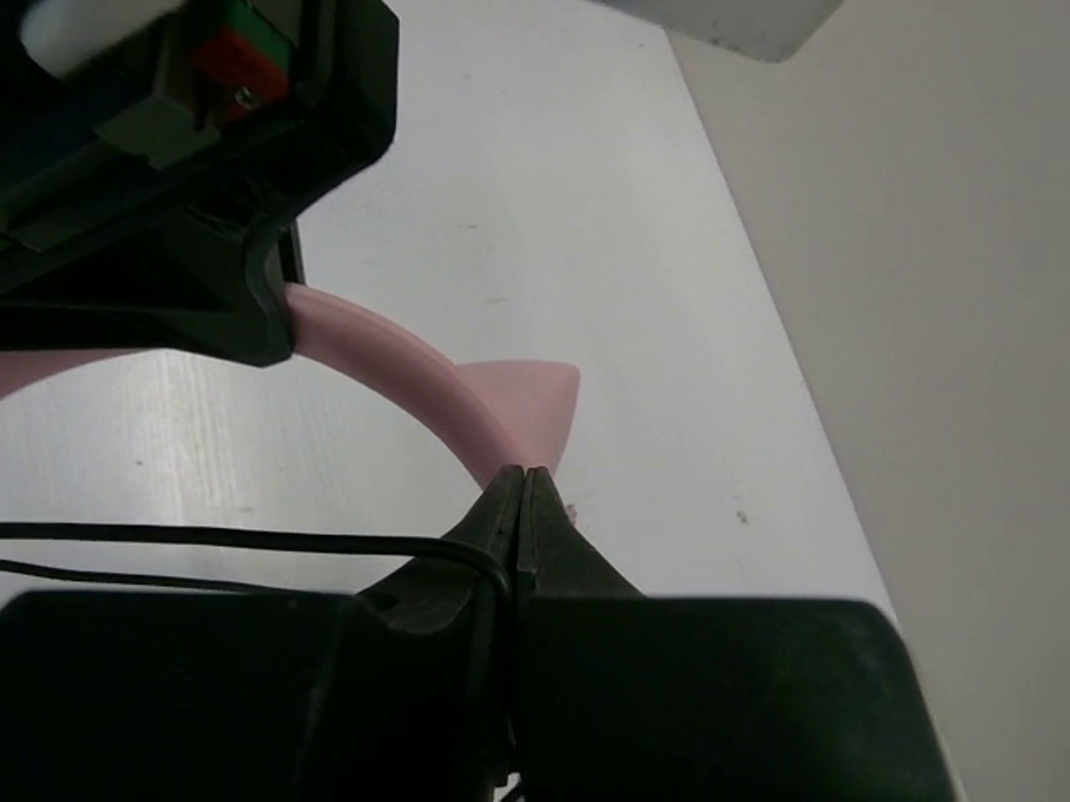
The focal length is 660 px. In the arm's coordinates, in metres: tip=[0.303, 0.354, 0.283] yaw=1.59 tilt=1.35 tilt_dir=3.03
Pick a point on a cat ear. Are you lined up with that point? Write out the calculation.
Cat ear: at (532, 393)
Going straight down, the gripper lands at: (301, 611)
Error right in the image: about 0.013 m
Error up in the image: about 0.034 m
Image right, in the arm's axes = (cos(yaw), sin(yaw)) = (cos(1.59), sin(1.59)) = (-0.019, 1.000)
Image up, in the arm's axes = (-sin(yaw), cos(yaw)) = (-1.000, -0.019)
Move = error right * image right + error up * image up = 0.013 * (-0.019, 1.000) + 0.034 * (-1.000, -0.019) = (-0.034, 0.012) m
New position = tip + move = (0.303, 0.354) + (-0.034, 0.012) = (0.269, 0.366) m
Distance to move = sqrt((-0.034)^2 + 0.012^2) = 0.036 m
Lined up (within 0.02 m)? 0.036 >= 0.02, so no
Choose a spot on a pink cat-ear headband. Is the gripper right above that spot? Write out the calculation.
Pink cat-ear headband: at (499, 413)
Going straight down, the gripper lands at: (301, 611)
Error right in the image: about 0.001 m
Error up in the image: about 0.024 m
Image right, in the arm's axes = (cos(yaw), sin(yaw)) = (cos(1.59), sin(1.59)) = (-0.019, 1.000)
Image up, in the arm's axes = (-sin(yaw), cos(yaw)) = (-1.000, -0.019)
Move = error right * image right + error up * image up = 0.001 * (-0.019, 1.000) + 0.024 * (-1.000, -0.019) = (-0.024, 0.001) m
New position = tip + move = (0.303, 0.354) + (-0.024, 0.001) = (0.279, 0.355) m
Distance to move = sqrt((-0.024)^2 + 0.001^2) = 0.024 m
Lined up (within 0.02 m)? 0.024 >= 0.02, so no
